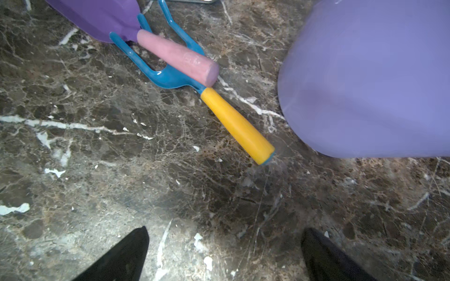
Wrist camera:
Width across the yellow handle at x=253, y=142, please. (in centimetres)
2.2

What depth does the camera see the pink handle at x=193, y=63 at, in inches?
6.3

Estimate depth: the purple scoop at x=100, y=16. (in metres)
0.186

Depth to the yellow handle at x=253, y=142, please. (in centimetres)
16.8

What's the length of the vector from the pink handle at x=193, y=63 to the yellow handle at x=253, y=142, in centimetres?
9.8

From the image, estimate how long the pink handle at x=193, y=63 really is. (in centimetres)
10.5

